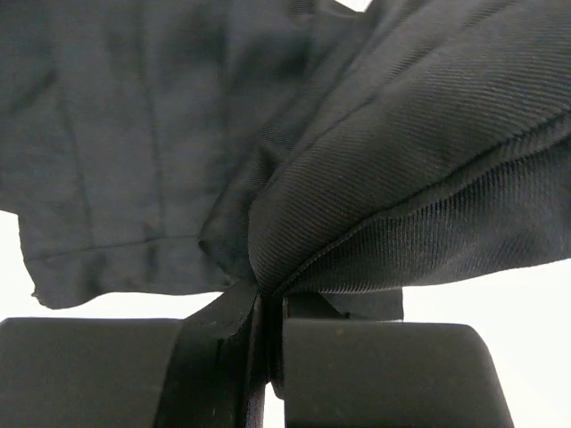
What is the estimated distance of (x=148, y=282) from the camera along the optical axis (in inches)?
9.62

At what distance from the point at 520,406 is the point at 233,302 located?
41.3 cm

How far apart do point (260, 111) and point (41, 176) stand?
0.139m

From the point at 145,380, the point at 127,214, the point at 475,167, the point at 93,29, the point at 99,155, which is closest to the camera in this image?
the point at 145,380

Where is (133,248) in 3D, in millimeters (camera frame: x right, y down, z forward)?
(-109, 25, 237)

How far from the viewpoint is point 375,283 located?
0.384ft

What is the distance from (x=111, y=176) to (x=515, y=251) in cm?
21.6

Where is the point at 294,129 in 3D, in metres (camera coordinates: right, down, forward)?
(0.001, -0.045, 0.192)

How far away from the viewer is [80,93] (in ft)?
0.625

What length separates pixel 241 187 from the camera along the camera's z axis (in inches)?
8.20

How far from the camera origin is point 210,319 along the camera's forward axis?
0.245 ft

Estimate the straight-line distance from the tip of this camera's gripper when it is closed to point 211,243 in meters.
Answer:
0.088

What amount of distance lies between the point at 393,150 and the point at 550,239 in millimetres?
63

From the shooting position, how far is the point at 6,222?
221 millimetres

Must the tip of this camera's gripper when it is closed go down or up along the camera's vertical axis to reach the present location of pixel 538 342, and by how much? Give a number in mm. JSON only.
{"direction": "down", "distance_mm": 108}

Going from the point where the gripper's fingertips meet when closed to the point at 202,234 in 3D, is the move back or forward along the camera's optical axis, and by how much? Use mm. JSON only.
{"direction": "forward", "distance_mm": 79}

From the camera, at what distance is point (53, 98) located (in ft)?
0.625

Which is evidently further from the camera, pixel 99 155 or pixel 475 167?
pixel 99 155

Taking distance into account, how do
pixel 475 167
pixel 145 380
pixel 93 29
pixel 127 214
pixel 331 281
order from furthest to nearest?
pixel 127 214 → pixel 93 29 → pixel 331 281 → pixel 475 167 → pixel 145 380

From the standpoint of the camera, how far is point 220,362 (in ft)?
0.160

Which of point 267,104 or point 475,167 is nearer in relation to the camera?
point 475,167

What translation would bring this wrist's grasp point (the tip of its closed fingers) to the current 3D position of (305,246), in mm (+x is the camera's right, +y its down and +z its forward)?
(9, -9, -45)

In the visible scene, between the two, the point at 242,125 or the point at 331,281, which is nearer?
the point at 331,281

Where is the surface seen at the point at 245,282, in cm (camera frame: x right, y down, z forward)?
(-1.4, 2.1, 10.4)

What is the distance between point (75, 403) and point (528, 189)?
113 millimetres

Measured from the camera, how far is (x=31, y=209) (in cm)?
22.1

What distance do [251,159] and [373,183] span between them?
123 millimetres
